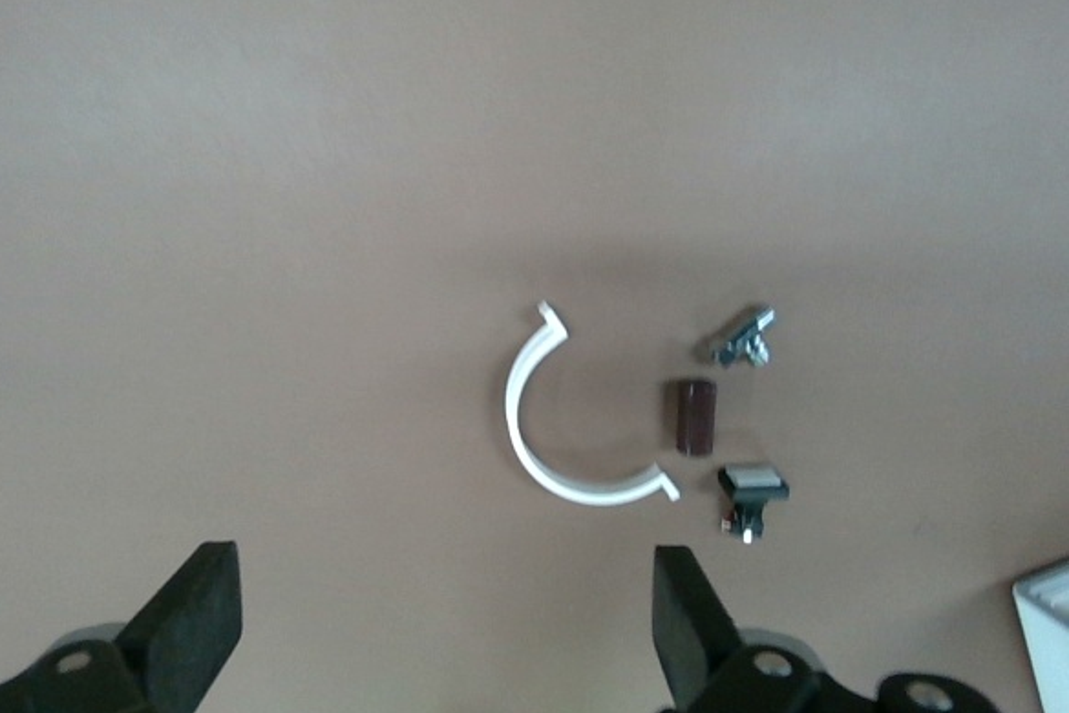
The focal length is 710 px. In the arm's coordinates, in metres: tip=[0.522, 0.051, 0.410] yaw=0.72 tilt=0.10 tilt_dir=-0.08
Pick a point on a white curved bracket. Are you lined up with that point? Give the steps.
White curved bracket: pixel (550, 337)
Going straight down, the gripper lands at: (441, 315)
Offset right in the picture ≈ 0.086 m
Offset up in the picture ≈ -0.017 m
Picture right, in the arm's axes = (cos(yaw), sin(yaw)) = (cos(0.72), sin(0.72)) = (0.752, 0.659)
Picture up, in the arm's axes = (-sin(yaw), cos(yaw)) = (-0.659, 0.752)
Move = offset right × picture right + offset up × picture up = 0.086 × (0.752, 0.659) + (-0.017) × (-0.659, 0.752) = (0.076, 0.044) m
Target = tip + move = (0.522, 0.051) + (0.076, 0.044) = (0.598, 0.095) m
Length of the move = √(0.076² + 0.044²) = 0.088 m
Lined up (within 0.02 m)? 0.088 ≥ 0.02, so no
